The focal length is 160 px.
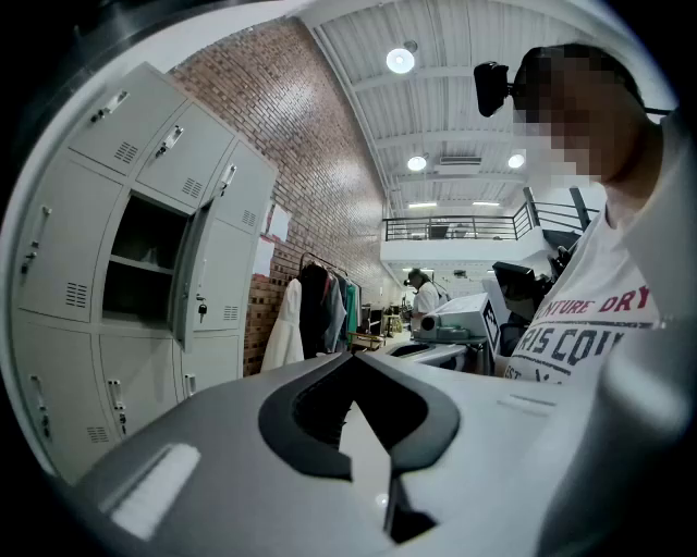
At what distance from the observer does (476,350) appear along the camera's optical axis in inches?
5.51

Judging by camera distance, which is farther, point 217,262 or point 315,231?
point 315,231

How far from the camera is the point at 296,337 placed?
1.217 m

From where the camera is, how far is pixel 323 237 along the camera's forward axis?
2.157 metres

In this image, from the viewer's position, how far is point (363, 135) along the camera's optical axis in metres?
3.383

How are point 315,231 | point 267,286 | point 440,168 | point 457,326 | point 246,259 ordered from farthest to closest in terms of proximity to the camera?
point 440,168
point 315,231
point 267,286
point 246,259
point 457,326

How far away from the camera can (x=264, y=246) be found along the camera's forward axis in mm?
1312

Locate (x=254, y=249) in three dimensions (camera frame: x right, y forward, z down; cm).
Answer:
(-46.7, 73.5, -13.5)

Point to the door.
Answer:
[192, 272]

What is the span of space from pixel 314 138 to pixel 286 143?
1.924 ft

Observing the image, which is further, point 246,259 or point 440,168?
point 440,168

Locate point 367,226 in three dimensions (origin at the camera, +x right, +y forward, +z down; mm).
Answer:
(430, 3830, -1209)

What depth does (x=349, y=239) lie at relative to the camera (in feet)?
9.527

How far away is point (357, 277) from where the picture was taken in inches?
131.85

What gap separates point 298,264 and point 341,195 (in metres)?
1.519

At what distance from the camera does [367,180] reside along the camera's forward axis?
3.759 meters

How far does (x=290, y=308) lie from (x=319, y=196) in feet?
4.962

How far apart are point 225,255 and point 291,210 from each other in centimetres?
113.0
